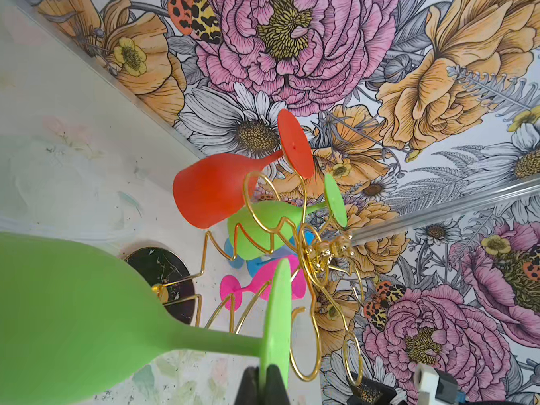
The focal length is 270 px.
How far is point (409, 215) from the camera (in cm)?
91.8
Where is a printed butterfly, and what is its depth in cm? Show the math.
Position in the image: (190, 24)
Edge pixels: (173, 22), (218, 22)
Span in the image = 218 − 173 = 45 px
Physical span ≈ 7.6 cm
Depth = focal length × physical span ÷ span in the image = 270 × 7.6 ÷ 45 = 45.6 cm
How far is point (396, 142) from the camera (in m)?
0.663
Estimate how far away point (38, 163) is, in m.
0.362
